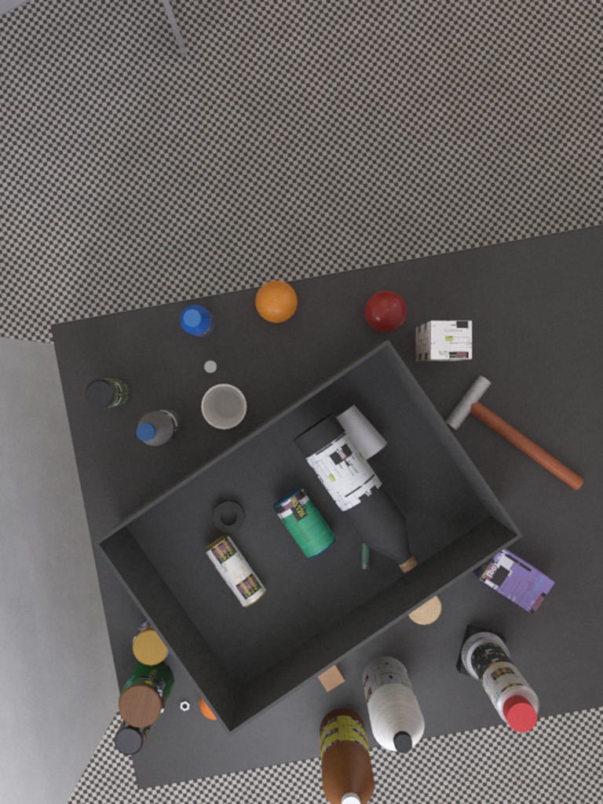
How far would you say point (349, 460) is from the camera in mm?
1606

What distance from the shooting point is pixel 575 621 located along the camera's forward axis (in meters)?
1.75

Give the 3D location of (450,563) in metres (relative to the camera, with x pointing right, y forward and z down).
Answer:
(0.266, 1.623, 0.288)

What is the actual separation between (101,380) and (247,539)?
416 mm

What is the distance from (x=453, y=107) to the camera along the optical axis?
2.41 m

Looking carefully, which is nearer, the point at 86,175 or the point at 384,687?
the point at 384,687

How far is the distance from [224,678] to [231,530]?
27.5cm

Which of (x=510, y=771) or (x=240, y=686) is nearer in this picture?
(x=240, y=686)

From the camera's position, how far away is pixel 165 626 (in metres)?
1.57

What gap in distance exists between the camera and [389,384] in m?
1.74

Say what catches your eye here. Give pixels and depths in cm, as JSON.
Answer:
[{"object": "bottle", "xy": [158, 427], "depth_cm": 155.8}, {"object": "cylinder", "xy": [519, 714], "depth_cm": 139.9}]

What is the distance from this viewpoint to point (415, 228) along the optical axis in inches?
95.09

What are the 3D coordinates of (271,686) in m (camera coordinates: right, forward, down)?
(-0.054, 1.625, 0.509)

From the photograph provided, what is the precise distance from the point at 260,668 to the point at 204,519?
30.7 centimetres

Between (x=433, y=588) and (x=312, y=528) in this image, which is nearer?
(x=433, y=588)

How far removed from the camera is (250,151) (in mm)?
2410

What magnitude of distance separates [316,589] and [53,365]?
0.94 meters

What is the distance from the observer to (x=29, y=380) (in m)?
2.04
